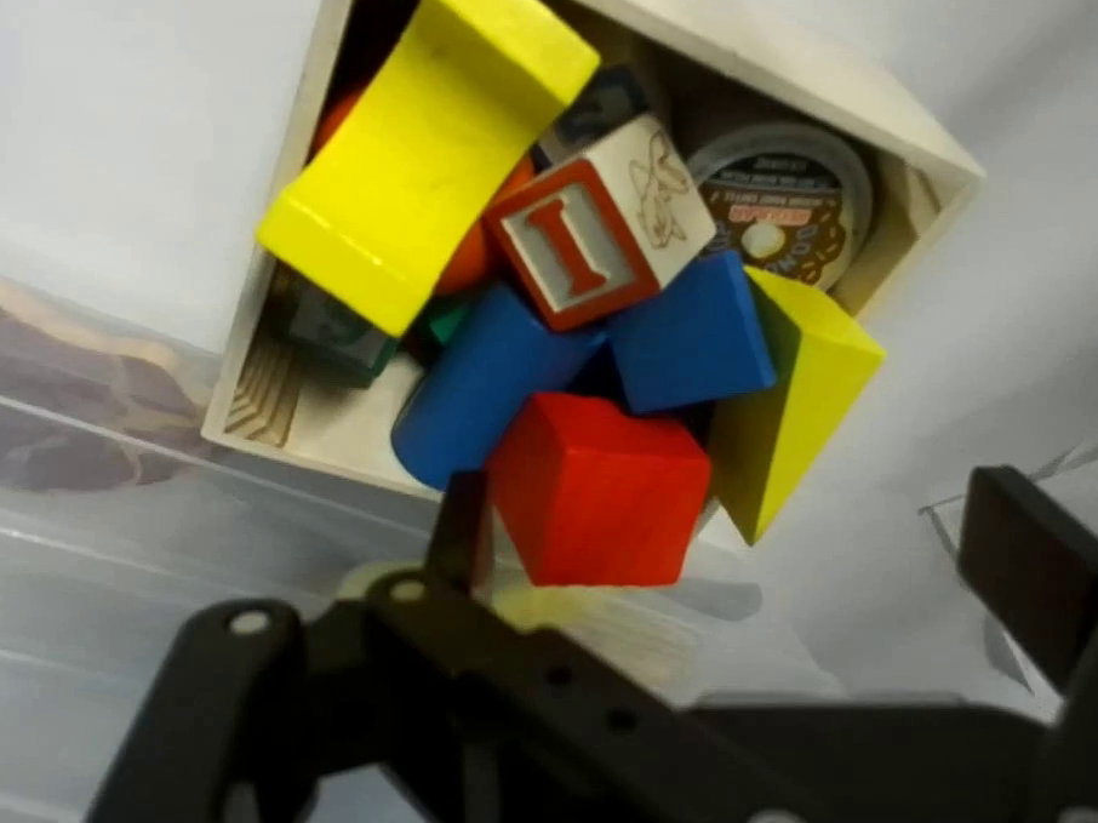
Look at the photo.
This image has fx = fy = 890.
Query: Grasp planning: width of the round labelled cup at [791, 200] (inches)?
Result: 1.3 inches
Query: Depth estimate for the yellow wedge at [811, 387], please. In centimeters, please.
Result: 18.3 centimeters
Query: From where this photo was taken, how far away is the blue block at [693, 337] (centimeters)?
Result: 18.7 centimeters
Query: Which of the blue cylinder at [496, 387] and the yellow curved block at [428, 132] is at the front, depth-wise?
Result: the yellow curved block
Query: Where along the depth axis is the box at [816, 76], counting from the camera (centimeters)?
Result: 17.8 centimeters
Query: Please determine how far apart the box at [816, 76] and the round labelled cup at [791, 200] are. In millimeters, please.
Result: 26 millimeters
